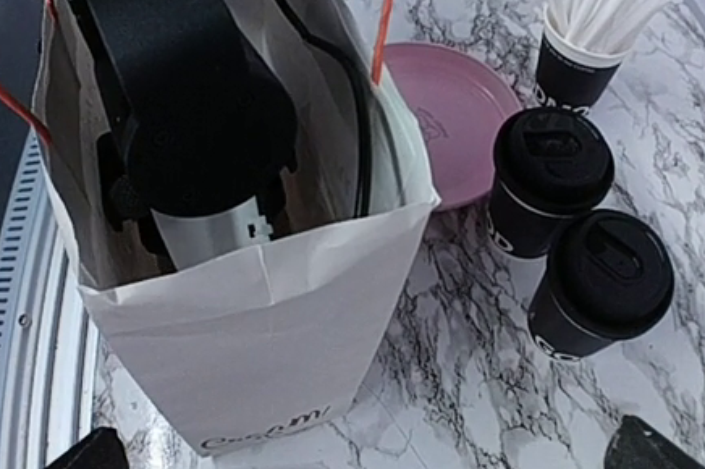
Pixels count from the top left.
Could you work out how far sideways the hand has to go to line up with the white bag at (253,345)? left: 4.2 centimetres
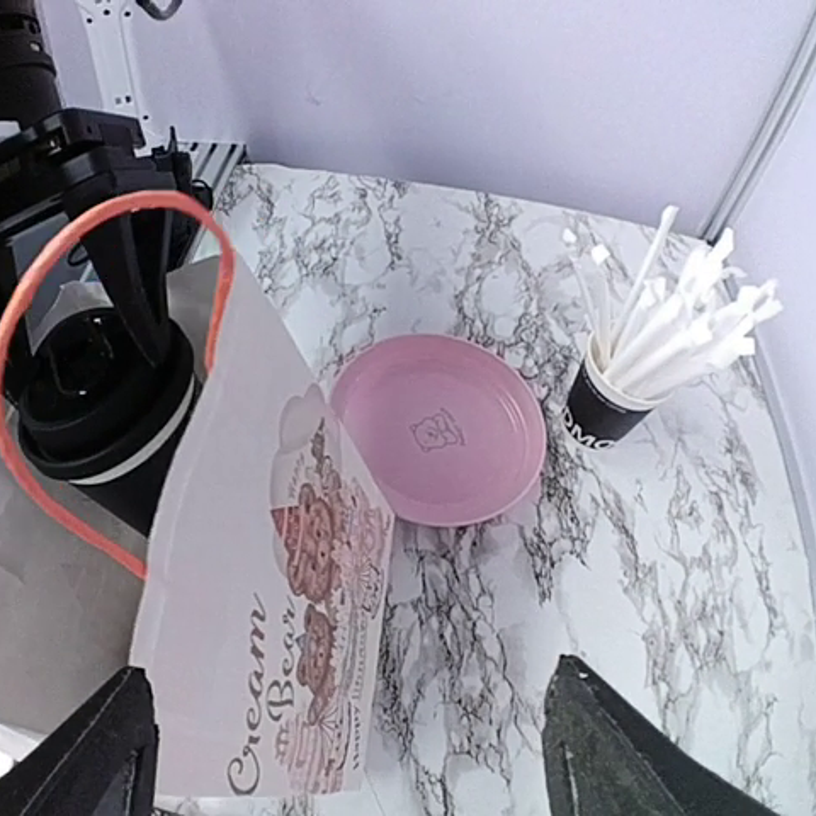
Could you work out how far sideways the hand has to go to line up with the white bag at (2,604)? left: 15.7 centimetres
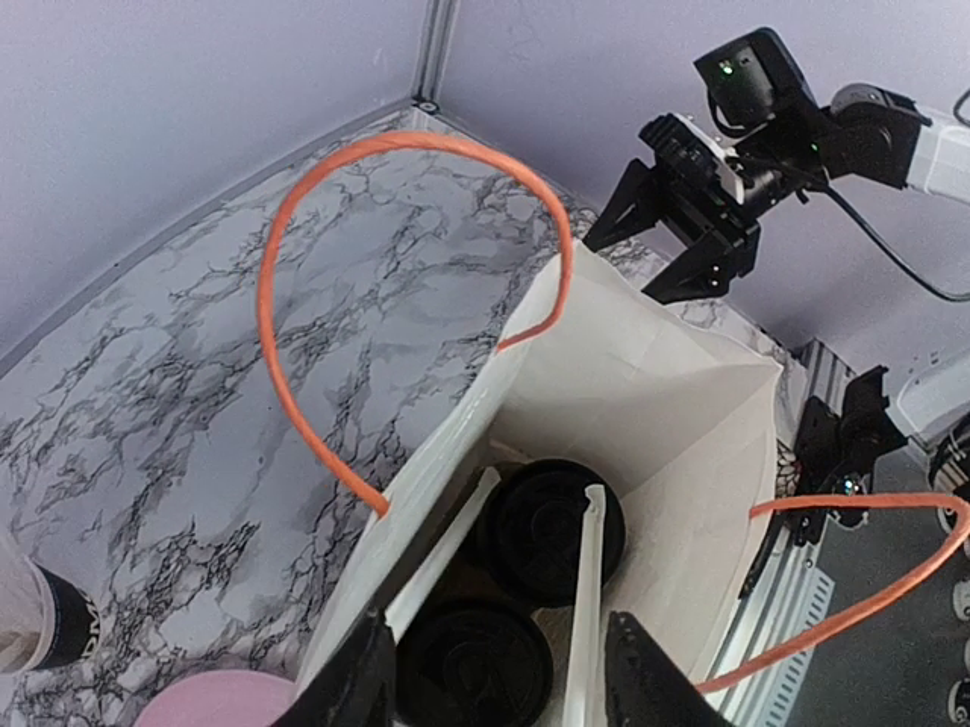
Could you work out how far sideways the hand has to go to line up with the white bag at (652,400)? right: 8.2 centimetres
